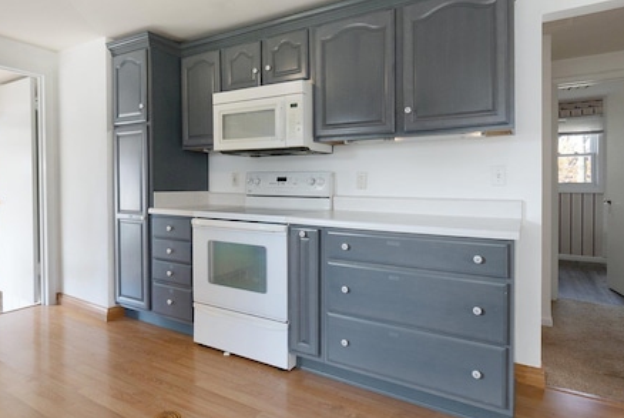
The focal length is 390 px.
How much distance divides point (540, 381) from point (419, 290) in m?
0.95

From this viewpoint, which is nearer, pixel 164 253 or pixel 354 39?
pixel 354 39

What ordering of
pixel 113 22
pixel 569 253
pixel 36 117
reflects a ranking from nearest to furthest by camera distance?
1. pixel 113 22
2. pixel 36 117
3. pixel 569 253

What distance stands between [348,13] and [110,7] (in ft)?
5.19

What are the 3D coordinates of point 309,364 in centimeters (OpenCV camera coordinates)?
(-2, 91, 236)

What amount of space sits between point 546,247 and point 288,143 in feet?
7.33

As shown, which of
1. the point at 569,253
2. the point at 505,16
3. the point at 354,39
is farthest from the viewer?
the point at 569,253

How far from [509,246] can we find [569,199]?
189 inches

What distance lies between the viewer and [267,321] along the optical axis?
2.36 m

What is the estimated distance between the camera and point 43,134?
335 centimetres

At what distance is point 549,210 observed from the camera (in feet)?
10.7

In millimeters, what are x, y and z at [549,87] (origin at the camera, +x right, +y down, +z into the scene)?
(1795, -926, 2936)

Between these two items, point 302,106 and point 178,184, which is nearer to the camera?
point 302,106

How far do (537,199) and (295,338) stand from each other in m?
1.55

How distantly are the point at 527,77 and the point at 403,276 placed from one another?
127 centimetres

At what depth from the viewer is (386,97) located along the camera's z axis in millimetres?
2200

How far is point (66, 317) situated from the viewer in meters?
3.22

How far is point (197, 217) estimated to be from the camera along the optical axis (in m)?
2.65

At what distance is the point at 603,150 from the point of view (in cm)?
538

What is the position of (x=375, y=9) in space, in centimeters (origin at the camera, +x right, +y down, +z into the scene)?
(37, -116, 220)

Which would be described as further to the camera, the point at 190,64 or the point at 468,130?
the point at 190,64

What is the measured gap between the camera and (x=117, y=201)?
313 centimetres

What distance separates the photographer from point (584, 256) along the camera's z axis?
216 inches
